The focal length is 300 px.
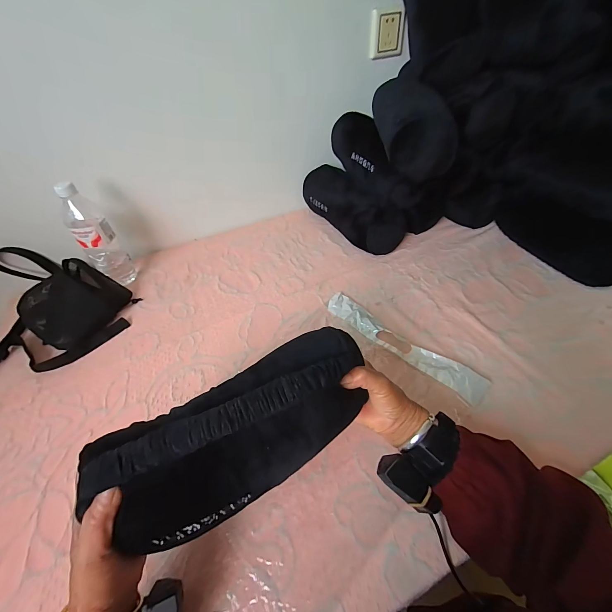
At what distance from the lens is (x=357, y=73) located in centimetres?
72.9

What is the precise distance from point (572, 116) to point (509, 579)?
80.1 centimetres

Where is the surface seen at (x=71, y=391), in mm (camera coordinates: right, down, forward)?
(-393, 144, 497)

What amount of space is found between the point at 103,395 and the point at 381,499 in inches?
17.82

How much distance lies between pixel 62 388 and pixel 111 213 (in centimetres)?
40.7

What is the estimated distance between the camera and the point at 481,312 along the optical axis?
54.5cm

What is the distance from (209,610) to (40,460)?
0.31 m

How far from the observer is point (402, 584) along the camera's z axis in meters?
0.31

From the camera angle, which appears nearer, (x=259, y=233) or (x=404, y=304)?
(x=404, y=304)

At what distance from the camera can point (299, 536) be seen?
0.34 metres

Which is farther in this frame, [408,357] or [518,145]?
[518,145]

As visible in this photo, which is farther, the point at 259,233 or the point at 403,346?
the point at 259,233

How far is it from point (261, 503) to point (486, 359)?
39.7 centimetres

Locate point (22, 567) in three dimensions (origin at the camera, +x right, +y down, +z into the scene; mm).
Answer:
(-323, 299, 337)

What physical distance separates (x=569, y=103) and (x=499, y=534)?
777 mm

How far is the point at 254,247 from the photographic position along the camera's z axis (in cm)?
75.7

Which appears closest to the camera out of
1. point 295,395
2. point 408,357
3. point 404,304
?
point 295,395

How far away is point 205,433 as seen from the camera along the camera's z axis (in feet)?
0.76

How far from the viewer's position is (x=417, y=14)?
1.850ft

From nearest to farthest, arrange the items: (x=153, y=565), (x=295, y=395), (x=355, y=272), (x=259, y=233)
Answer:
(x=295, y=395) → (x=153, y=565) → (x=355, y=272) → (x=259, y=233)

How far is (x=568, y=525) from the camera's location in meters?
0.27

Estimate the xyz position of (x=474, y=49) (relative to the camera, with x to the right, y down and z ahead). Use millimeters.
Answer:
(286, -435, 503)

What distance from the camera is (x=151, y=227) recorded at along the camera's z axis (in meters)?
0.76
